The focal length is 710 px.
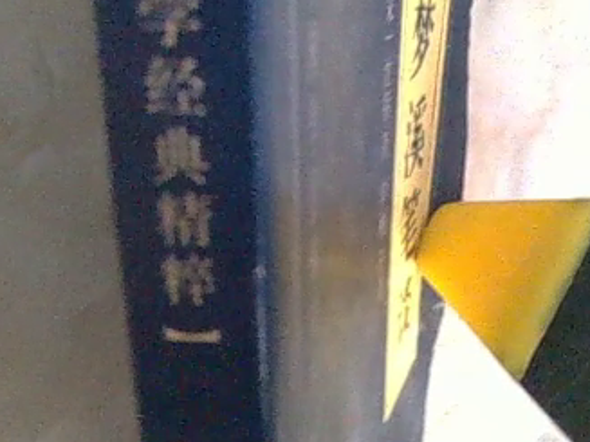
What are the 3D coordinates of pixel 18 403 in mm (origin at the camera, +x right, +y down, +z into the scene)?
(-38, 25, 97)

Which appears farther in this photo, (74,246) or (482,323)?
(482,323)

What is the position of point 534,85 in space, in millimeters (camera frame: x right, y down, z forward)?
(75, -42, 220)

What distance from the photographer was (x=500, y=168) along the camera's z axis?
0.211 metres

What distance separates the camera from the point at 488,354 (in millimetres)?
235

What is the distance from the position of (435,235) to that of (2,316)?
0.274 feet

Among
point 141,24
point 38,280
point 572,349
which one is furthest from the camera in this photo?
point 572,349

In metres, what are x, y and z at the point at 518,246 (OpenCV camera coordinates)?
(0.040, 0.005, 0.126)

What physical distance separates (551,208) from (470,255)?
0.060 ft

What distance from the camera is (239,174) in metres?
0.043

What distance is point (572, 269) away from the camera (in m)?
0.119

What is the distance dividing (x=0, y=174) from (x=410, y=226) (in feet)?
0.231

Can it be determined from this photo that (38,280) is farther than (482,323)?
No

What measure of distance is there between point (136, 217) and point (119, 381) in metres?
0.074

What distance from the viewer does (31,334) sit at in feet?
0.317

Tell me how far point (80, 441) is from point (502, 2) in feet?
0.496

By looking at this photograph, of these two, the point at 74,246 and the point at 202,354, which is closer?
the point at 202,354

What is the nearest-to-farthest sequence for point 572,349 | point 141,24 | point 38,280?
1. point 141,24
2. point 38,280
3. point 572,349

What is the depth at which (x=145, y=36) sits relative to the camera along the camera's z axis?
0.041m

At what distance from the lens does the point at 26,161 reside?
0.300 feet

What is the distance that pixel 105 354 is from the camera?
0.352ft

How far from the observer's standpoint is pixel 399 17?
9.8cm

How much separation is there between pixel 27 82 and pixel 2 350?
0.114ft
